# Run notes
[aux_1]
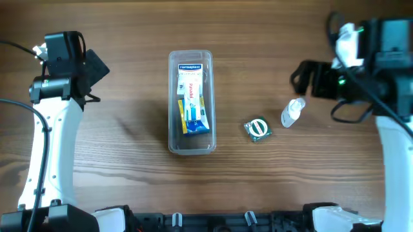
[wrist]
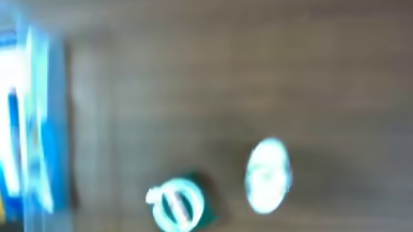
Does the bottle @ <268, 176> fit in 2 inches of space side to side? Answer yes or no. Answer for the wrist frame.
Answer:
Yes.
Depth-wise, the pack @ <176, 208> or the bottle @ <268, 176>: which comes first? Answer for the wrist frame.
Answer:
The bottle.
